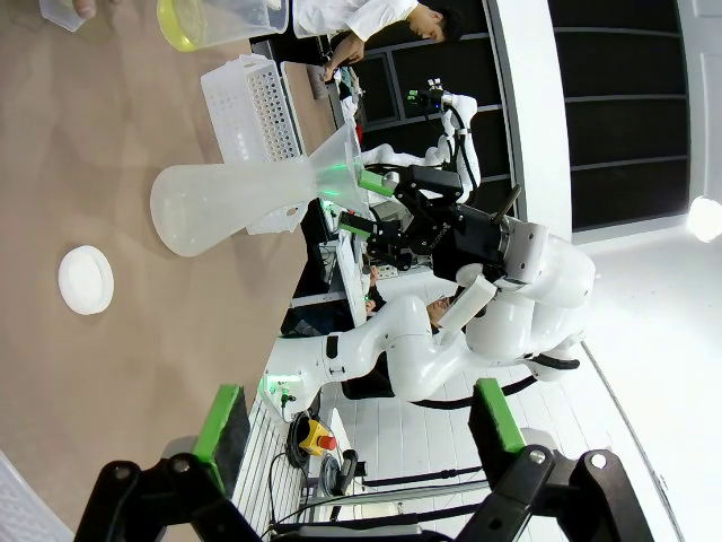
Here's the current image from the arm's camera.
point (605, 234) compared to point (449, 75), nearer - point (449, 75)
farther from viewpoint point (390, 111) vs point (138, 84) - point (390, 111)
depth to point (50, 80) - 0.24 meters
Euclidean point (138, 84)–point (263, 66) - 0.35 meters
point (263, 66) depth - 0.67 meters
